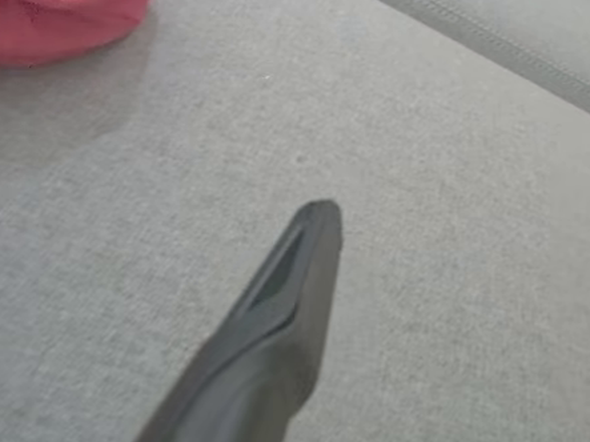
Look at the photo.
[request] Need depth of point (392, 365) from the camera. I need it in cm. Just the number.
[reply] 21.4
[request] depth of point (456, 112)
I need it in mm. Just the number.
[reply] 337
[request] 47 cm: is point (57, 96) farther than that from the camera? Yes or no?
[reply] no
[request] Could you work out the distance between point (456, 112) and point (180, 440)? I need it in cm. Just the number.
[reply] 29.4
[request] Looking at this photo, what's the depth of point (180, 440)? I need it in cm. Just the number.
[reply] 7.0
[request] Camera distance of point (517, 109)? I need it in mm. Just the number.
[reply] 375
